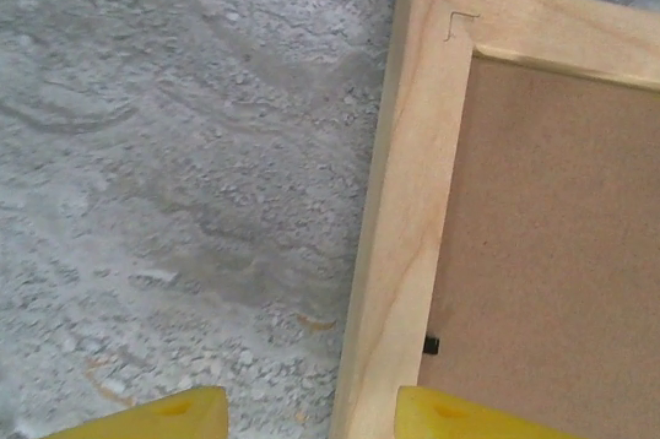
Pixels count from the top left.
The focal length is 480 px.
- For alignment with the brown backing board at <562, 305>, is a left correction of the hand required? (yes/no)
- no
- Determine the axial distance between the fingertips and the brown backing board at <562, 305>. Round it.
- roughly 4 centimeters
